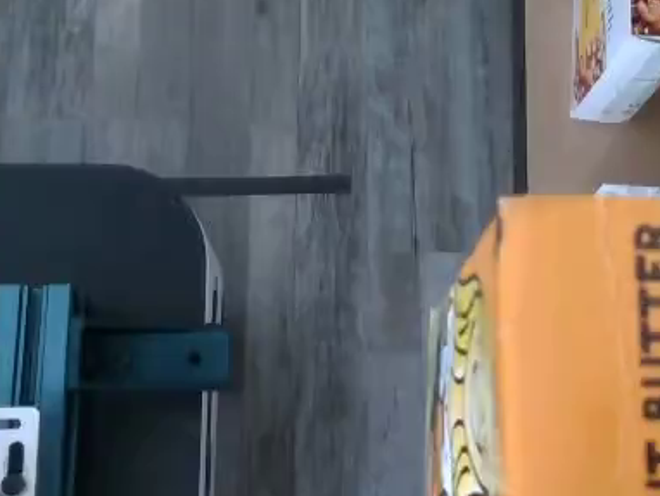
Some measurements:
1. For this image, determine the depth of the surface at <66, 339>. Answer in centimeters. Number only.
64.4
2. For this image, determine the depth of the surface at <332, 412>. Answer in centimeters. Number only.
101.6
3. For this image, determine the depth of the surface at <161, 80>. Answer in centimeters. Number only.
109.7
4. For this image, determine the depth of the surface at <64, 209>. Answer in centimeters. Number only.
72.6
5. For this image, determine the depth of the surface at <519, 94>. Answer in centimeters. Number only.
105.7
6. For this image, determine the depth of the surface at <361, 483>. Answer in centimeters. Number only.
100.1
